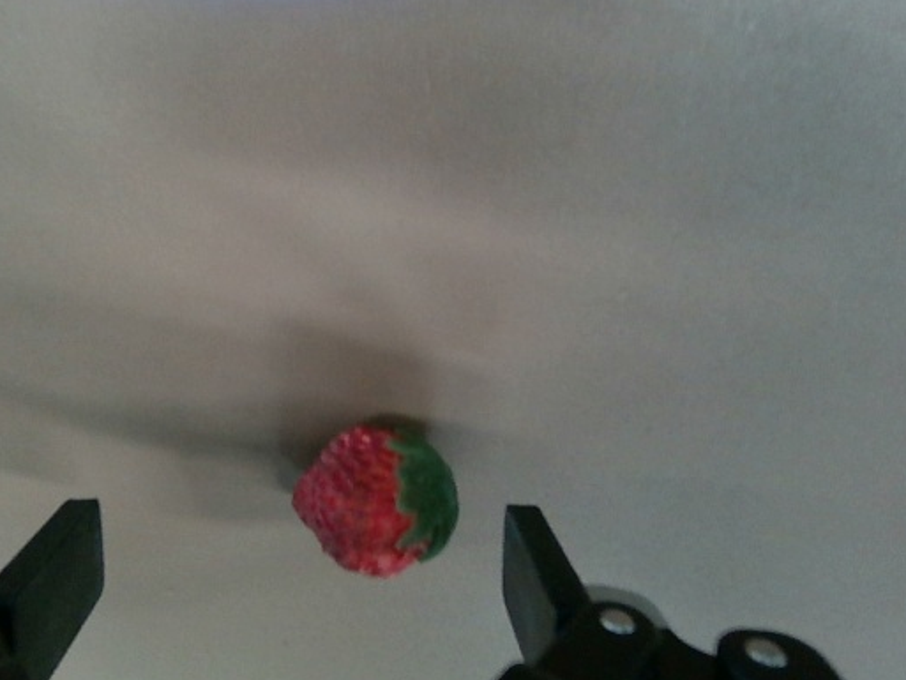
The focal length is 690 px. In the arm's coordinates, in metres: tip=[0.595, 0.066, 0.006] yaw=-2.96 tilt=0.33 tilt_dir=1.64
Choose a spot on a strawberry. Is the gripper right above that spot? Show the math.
Strawberry: pixel (378, 504)
Spot straight below the gripper: (309, 516)
Gap right in the picture ≈ 0.016 m
Gap up in the picture ≈ 0.016 m
Picture right, in the arm's axes = (cos(yaw), sin(yaw)) = (cos(-2.96), sin(-2.96)) = (-0.984, -0.181)
Picture up, in the arm's axes = (-sin(yaw), cos(yaw)) = (0.181, -0.984)
Move = gap right × picture right + gap up × picture up = 0.016 × (-0.984, -0.181) + 0.016 × (0.181, -0.984) = (-0.013, -0.019) m
Goal = tip + move = (0.595, 0.066) + (-0.013, -0.019) = (0.582, 0.047) m
Length of the move = √((-0.013)² + (-0.019)²) = 0.023 m
Lined up (within 0.02 m)? 0.023 ≥ 0.02, so no
